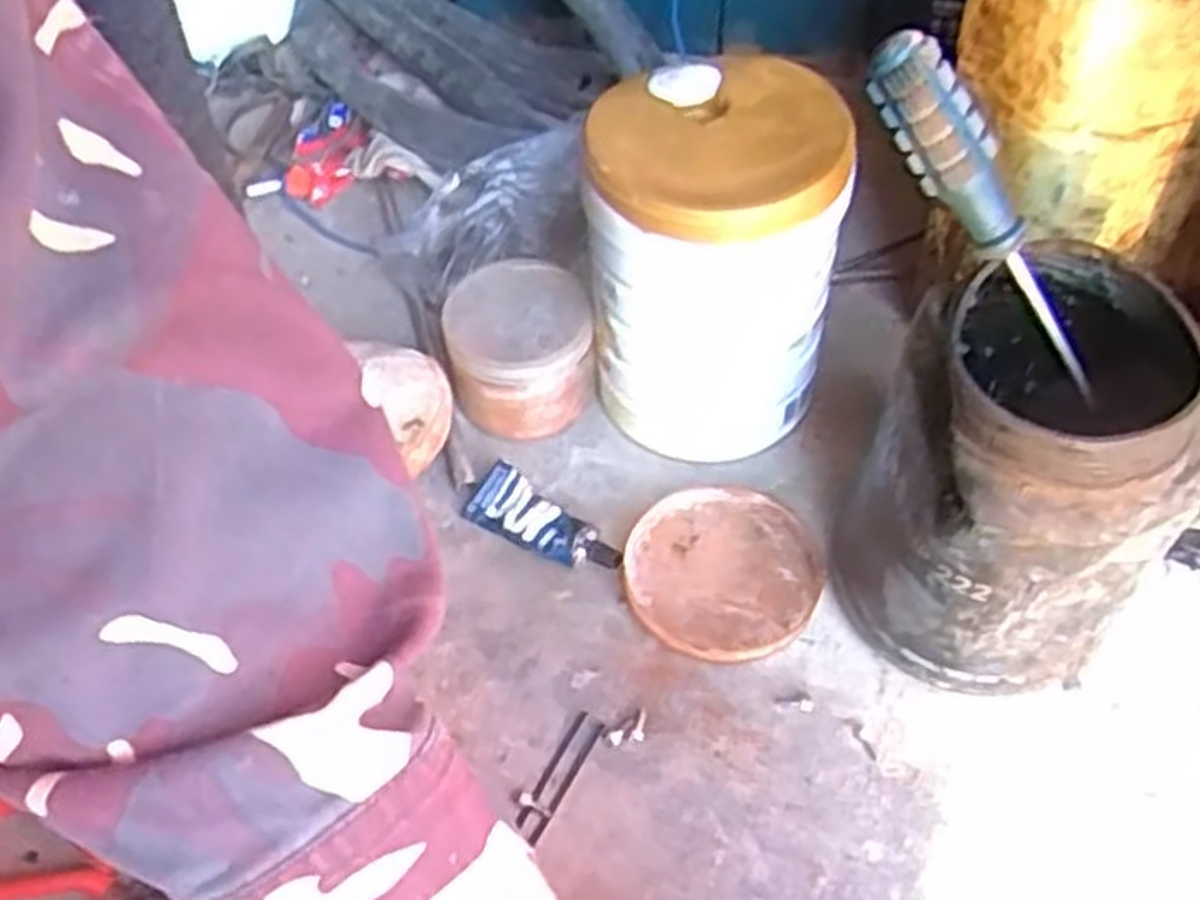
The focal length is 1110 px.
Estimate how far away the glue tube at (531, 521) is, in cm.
59.5
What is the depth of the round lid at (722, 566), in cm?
57.8
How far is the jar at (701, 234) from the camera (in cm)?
58.0
